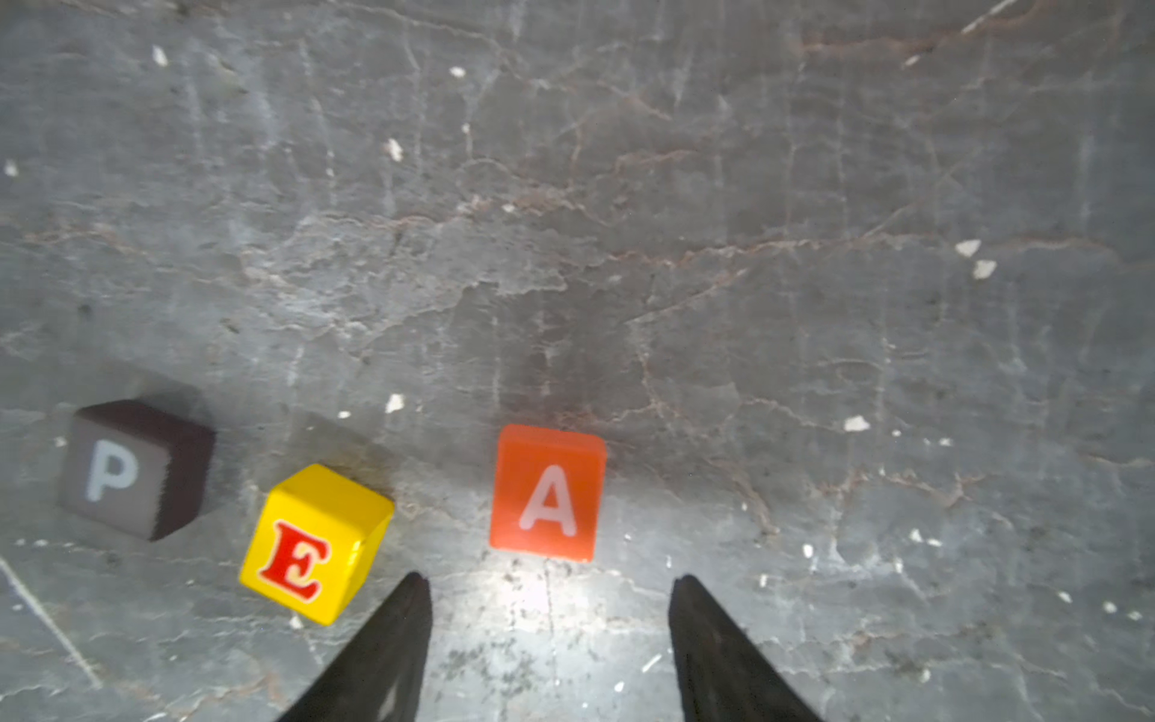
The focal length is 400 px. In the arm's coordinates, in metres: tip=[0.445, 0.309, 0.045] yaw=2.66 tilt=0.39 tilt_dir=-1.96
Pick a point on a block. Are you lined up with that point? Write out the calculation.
Block: at (550, 493)
Where the gripper would land: (560, 566)
Offset right in the picture: about -0.003 m
Offset up in the picture: about 0.018 m
Picture right, in the arm's axes = (cos(yaw), sin(yaw)) = (cos(2.66), sin(2.66)) = (-0.886, 0.463)
Picture up, in the arm's axes = (-sin(yaw), cos(yaw)) = (-0.463, -0.886)
Move = offset right * picture right + offset up * picture up = -0.003 * (-0.886, 0.463) + 0.018 * (-0.463, -0.886) = (-0.006, -0.017) m
Goal = tip + move = (0.445, 0.309) + (-0.006, -0.017) = (0.439, 0.292) m
Length of the move = sqrt((-0.006)^2 + (-0.017)^2) = 0.018 m
Lined up (within 0.02 m)? 0.018 < 0.02, so yes
